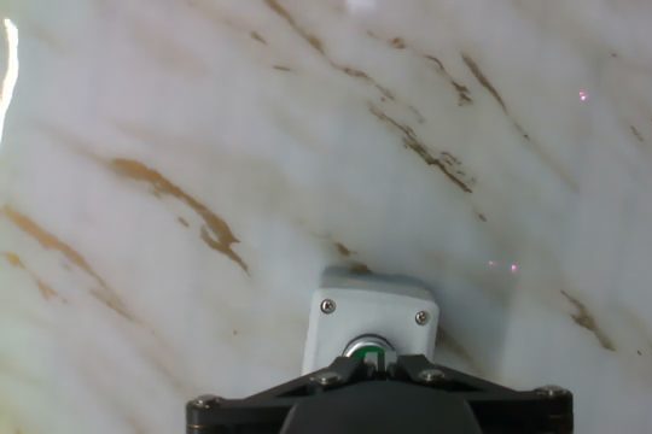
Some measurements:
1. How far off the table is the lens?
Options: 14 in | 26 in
14 in
